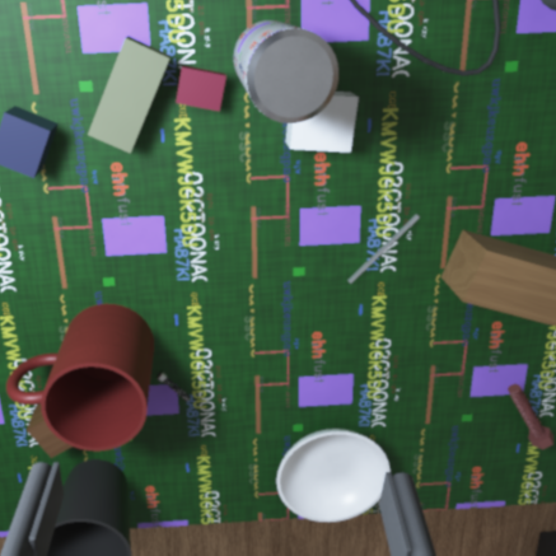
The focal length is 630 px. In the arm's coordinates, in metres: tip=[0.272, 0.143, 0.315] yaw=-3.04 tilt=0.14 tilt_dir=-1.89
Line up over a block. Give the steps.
Block: at (201, 88)
Spot straight below the gripper: (201, 142)
Offset right in the image ≈ -0.002 m
Offset up in the image ≈ 0.044 m
Image right, in the arm's axes = (cos(yaw), sin(yaw)) = (cos(-3.04), sin(-3.04)) = (-0.995, -0.101)
Image up, in the arm's axes = (-sin(yaw), cos(yaw)) = (0.101, -0.995)
Move = offset right × image right + offset up × image up = -0.002 × (-0.995, -0.101) + 0.044 × (0.101, -0.995) = (0.006, -0.044) m
New position = tip + move = (0.272, 0.143) + (0.006, -0.044) = (0.278, 0.099) m
Distance to move = √(0.006² + (-0.044)²) = 0.044 m
Lined up before the move (within 0.02 m)? 0.044 ≥ 0.02, so no
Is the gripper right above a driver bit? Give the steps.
Driver bit: at (383, 248)
Spot straight below the gripper: (201, 142)
Offset right in the image ≈ 0.156 m
Offset up in the image ≈ -0.088 m
Image right, in the arm's axes = (cos(yaw), sin(yaw)) = (cos(-3.04), sin(-3.04)) = (-0.995, -0.101)
Image up, in the arm's axes = (-sin(yaw), cos(yaw)) = (0.101, -0.995)
Move = offset right × image right + offset up × image up = 0.156 × (-0.995, -0.101) + (-0.088) × (0.101, -0.995) = (-0.164, 0.072) m
New position = tip + move = (0.272, 0.143) + (-0.164, 0.072) = (0.108, 0.215) m
Distance to move = √((-0.164)² + 0.072²) = 0.179 m
Lined up (within 0.02 m)? 0.179 ≥ 0.02, so no
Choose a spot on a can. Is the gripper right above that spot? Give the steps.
Can: at (286, 70)
Spot straight below the gripper: (201, 142)
Offset right in the image ≈ 0.045 m
Offset up in the image ≈ 0.071 m
Image right, in the arm's axes = (cos(yaw), sin(yaw)) = (cos(-3.04), sin(-3.04)) = (-0.995, -0.101)
Image up, in the arm's axes = (-sin(yaw), cos(yaw)) = (0.101, -0.995)
Move = offset right × image right + offset up × image up = 0.045 × (-0.995, -0.101) + 0.071 × (0.101, -0.995) = (-0.038, -0.075) m
New position = tip + move = (0.272, 0.143) + (-0.038, -0.075) = (0.234, 0.068) m
Distance to move = √((-0.038)² + (-0.075)²) = 0.084 m
Lined up (within 0.02 m)? 0.084 ≥ 0.02, so no
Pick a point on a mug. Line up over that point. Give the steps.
Mug: at (94, 392)
Spot straight below the gripper: (201, 142)
Offset right in the image ≈ -0.093 m
Offset up in the image ≈ -0.218 m
Image right, in the arm's axes = (cos(yaw), sin(yaw)) = (cos(-3.04), sin(-3.04)) = (-0.995, -0.101)
Image up, in the arm's axes = (-sin(yaw), cos(yaw)) = (0.101, -0.995)
Move = offset right × image right + offset up × image up = -0.093 × (-0.995, -0.101) + (-0.218) × (0.101, -0.995) = (0.071, 0.226) m
New position = tip + move = (0.272, 0.143) + (0.071, 0.226) = (0.343, 0.369) m
Distance to move = √(0.071² + 0.226²) = 0.237 m
Lined up before the move (within 0.02 m)? 0.237 ≥ 0.02, so no
